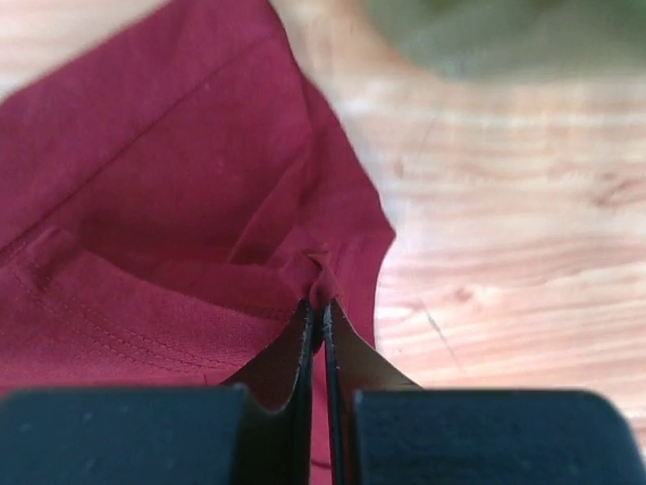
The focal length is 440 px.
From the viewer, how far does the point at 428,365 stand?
0.259 m

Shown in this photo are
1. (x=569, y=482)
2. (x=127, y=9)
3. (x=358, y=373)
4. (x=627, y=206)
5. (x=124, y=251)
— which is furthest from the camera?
(x=627, y=206)

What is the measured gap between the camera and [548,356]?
0.888 ft

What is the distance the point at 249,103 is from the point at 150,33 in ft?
0.171

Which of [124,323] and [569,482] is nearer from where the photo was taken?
[569,482]

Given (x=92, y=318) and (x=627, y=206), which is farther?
(x=627, y=206)

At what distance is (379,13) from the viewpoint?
0.691ft

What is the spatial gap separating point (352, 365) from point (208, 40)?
17.2 centimetres

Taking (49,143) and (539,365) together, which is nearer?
(49,143)

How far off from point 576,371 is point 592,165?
131 millimetres

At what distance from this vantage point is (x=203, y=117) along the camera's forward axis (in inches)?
8.42

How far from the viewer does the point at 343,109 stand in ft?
0.716

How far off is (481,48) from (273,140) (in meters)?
0.115

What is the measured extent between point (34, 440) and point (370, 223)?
206 millimetres

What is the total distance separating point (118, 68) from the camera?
200 mm

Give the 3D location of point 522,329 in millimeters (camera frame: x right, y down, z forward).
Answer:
(121, 53, 263)

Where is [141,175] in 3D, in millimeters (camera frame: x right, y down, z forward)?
(-89, -33, 216)

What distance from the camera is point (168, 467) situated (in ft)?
0.100

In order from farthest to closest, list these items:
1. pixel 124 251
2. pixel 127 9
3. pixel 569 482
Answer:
pixel 124 251 → pixel 127 9 → pixel 569 482

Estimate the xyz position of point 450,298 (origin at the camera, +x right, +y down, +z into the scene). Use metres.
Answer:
(0.073, 0.032, 0.251)

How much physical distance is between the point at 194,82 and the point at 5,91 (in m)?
0.082

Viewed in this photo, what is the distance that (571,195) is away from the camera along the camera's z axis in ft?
0.813

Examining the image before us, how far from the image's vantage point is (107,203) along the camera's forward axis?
21.7 centimetres
